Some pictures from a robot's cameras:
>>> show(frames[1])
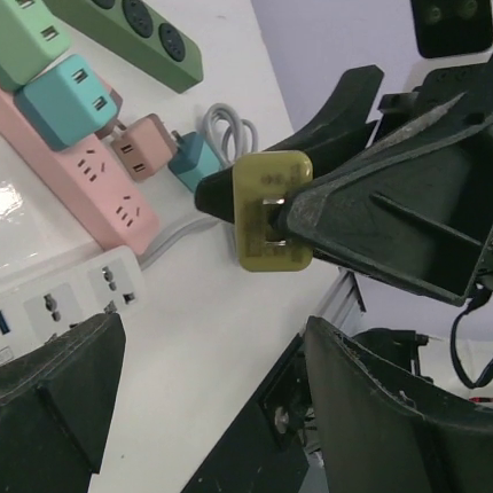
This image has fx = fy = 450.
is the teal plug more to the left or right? Left
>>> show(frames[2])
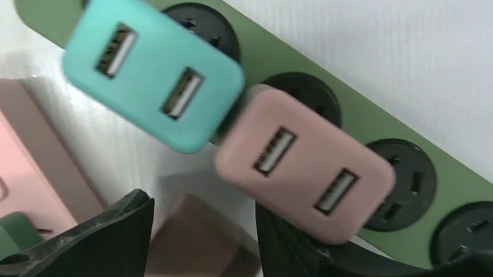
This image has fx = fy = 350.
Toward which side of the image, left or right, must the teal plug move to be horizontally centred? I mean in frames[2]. Right
